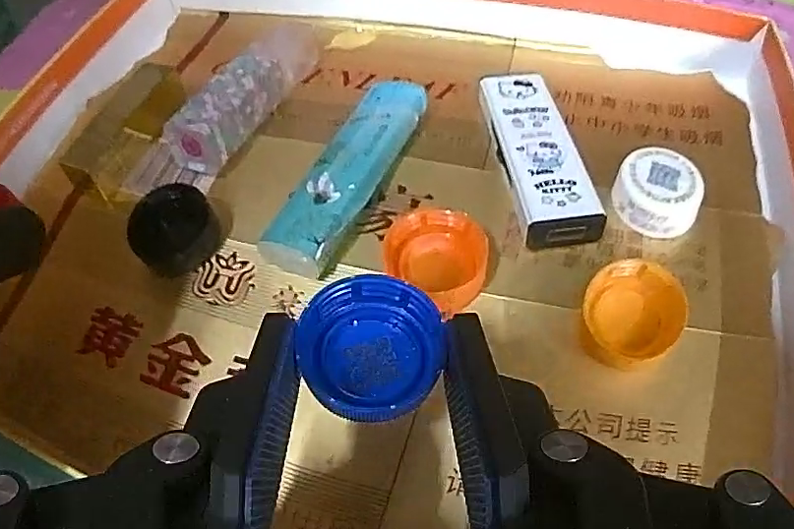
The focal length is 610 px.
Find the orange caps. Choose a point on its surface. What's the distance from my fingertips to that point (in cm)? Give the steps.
Where the fingertips would meet: at (380, 342), depth ≈ 12.9 cm
Orange caps: at (437, 251), depth ≈ 17.8 cm
Forward = object depth − fingertip depth = 17.8 − 12.9 = 4.9 cm
Right of the fingertips ≈ 1.7 cm
Down from the fingertips ≈ -1.4 cm
Straight-line distance = √(forward² + right² + down²) = √(4.9² + 1.7² + (-1.4)²) = 5.4 cm
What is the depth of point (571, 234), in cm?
17.5
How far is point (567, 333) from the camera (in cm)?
16.2
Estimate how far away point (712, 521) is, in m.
0.060
